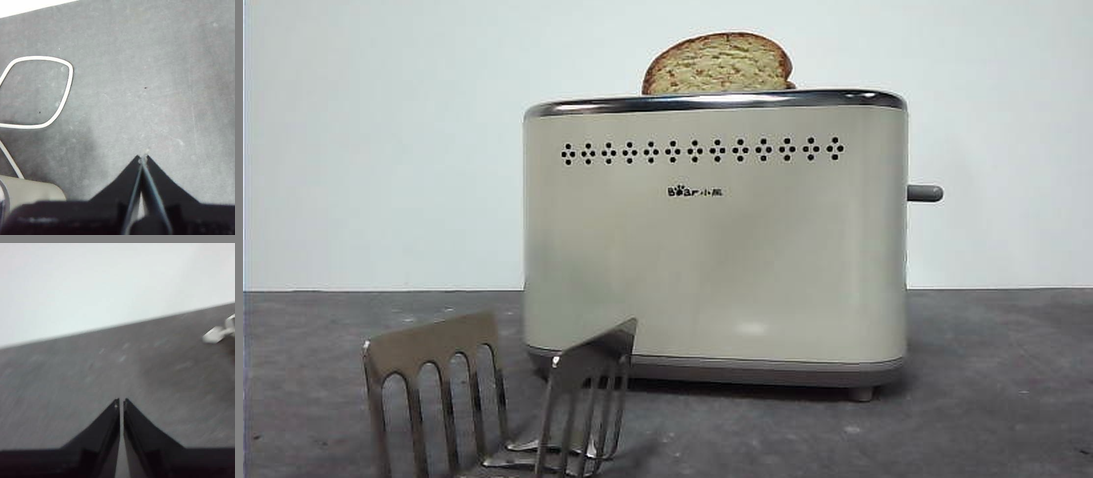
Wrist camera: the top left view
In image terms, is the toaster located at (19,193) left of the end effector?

Yes

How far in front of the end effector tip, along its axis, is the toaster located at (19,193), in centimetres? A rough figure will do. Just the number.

9

